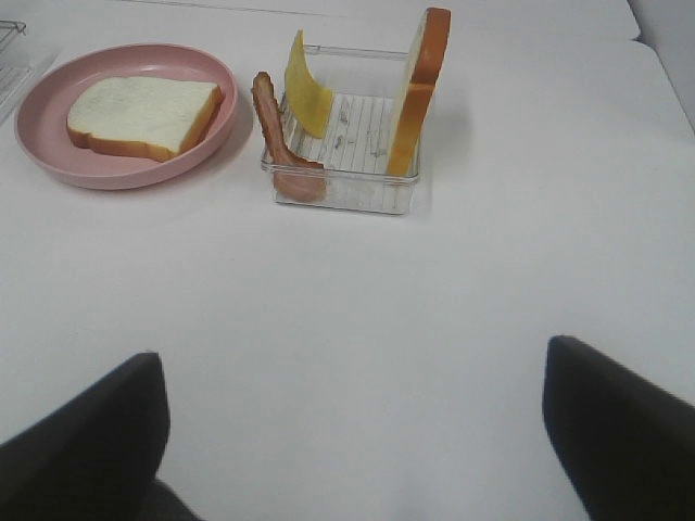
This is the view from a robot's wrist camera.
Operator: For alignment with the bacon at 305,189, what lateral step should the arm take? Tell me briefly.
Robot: The side offset from the fingertips to the bacon at 305,189 works out to 2.9cm left.
